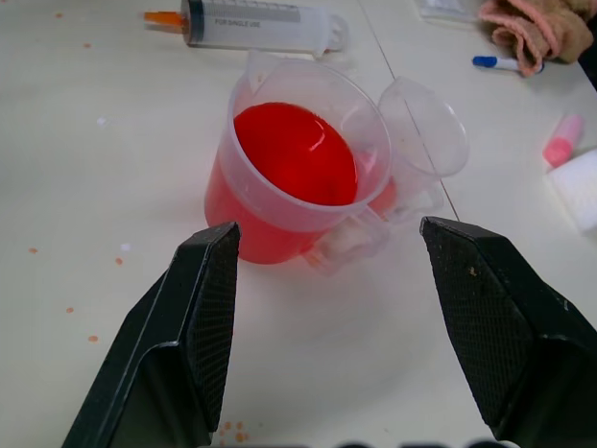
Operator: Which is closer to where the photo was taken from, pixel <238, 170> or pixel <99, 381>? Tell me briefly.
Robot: The nearer to the camera, of pixel <238, 170> and pixel <99, 381>, is pixel <99, 381>.
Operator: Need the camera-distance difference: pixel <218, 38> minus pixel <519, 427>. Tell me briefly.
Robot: Taking pixel <519, 427> as the reference, pixel <218, 38> is farther away by 24.5 cm.
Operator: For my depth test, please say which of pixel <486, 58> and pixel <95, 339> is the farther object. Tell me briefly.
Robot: Looking at pixel <486, 58> and pixel <95, 339>, the one further back is pixel <486, 58>.
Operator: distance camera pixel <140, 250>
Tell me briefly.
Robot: Pixel <140, 250> lies at roughly 24.5 cm from the camera.
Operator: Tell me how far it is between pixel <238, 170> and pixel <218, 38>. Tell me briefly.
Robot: A string stretched from pixel <238, 170> to pixel <218, 38> would measure 18.9 cm.
